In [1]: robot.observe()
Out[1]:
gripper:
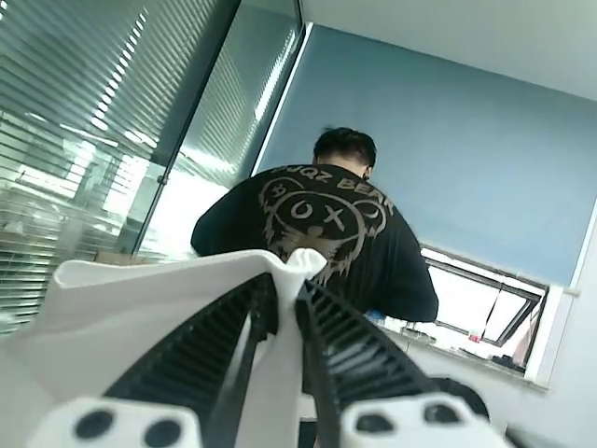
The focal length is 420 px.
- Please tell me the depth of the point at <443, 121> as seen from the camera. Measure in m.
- 2.15 m
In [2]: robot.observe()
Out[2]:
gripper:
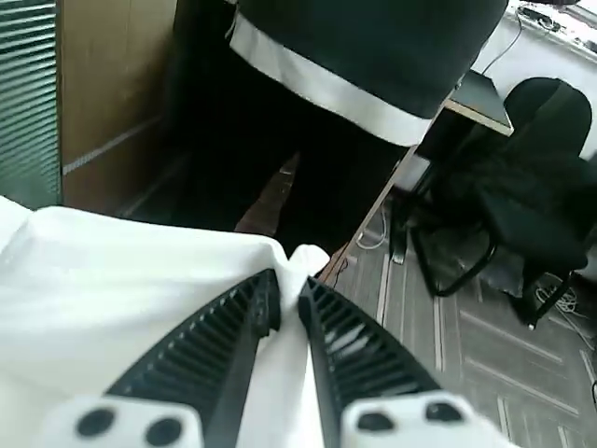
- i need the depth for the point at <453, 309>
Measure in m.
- 1.62 m
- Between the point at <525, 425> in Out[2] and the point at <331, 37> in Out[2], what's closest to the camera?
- The point at <331, 37> in Out[2]
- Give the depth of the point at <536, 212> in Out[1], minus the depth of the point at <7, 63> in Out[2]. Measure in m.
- 1.11 m
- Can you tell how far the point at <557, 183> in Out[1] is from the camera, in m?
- 2.06 m
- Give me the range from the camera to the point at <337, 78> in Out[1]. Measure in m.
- 2.23 m
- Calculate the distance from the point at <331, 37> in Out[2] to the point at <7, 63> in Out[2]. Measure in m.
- 0.84 m
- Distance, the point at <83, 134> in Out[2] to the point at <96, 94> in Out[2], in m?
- 0.13 m
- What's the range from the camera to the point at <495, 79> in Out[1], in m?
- 2.15 m
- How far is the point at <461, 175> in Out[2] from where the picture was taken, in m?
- 1.65 m
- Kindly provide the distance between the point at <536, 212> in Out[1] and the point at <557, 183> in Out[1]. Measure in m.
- 0.17 m
